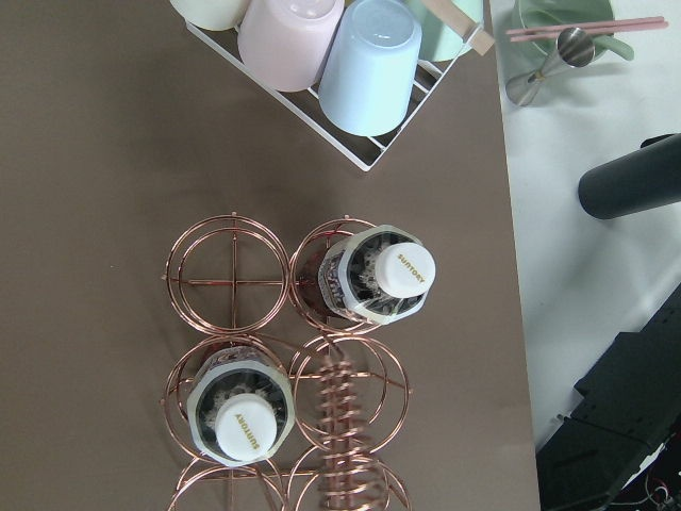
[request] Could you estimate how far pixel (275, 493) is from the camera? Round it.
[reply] Roughly 47 cm.
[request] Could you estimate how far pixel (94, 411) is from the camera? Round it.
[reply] Roughly 44 cm.
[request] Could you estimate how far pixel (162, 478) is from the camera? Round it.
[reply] Roughly 45 cm.
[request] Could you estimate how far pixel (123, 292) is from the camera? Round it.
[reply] Roughly 46 cm.
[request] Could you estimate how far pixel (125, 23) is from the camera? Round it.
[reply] Roughly 47 cm.
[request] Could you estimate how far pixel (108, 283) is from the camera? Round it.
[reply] Roughly 45 cm.
